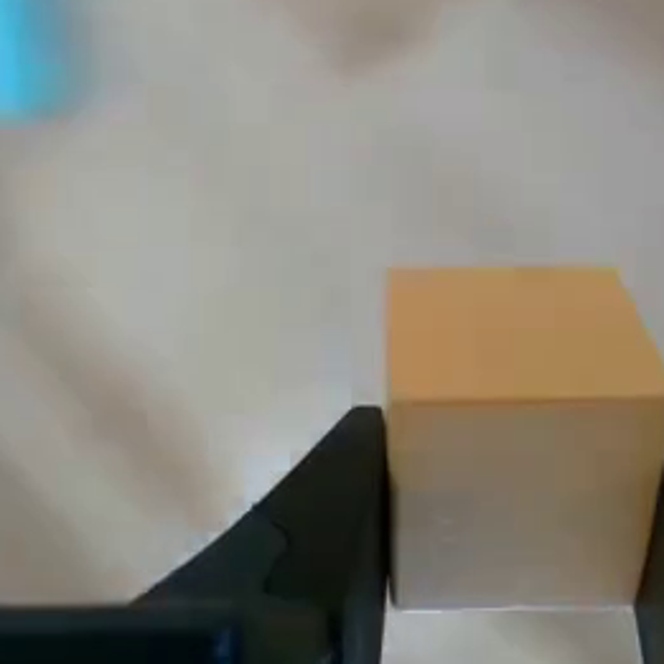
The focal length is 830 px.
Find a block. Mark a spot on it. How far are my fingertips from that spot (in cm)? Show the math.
Where the fingertips would meet: pixel (480, 444), depth ≈ 10.9 cm
Block: pixel (530, 382), depth ≈ 8.4 cm
Ahead = object depth - fingertip depth = 8.4 - 10.9 = -2.5 cm
Right of the fingertips ≈ 0.3 cm
Down from the fingertips ≈ -1.0 cm
Distance = √(ahead² + right² + down²) = √((-2.5)² + 0.3² + (-1.0)²) = 2.7 cm
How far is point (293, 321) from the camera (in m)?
0.244
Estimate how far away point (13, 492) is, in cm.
33.5
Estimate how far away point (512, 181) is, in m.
0.200
